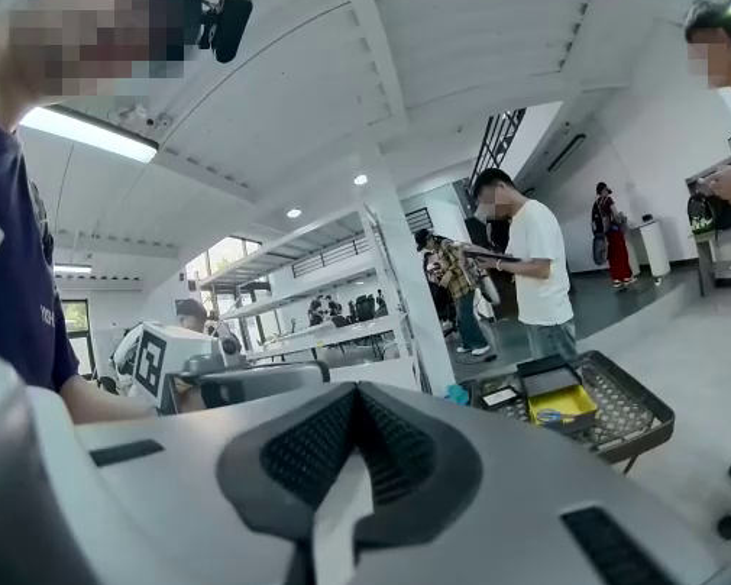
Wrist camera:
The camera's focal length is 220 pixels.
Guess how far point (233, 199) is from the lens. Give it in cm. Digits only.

209.9

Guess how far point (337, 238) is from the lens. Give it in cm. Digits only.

199.0

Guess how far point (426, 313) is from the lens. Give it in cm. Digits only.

180.2

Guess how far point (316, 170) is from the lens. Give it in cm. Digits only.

208.6

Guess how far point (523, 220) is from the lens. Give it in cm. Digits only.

100.1

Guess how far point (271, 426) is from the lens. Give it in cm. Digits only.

6.7

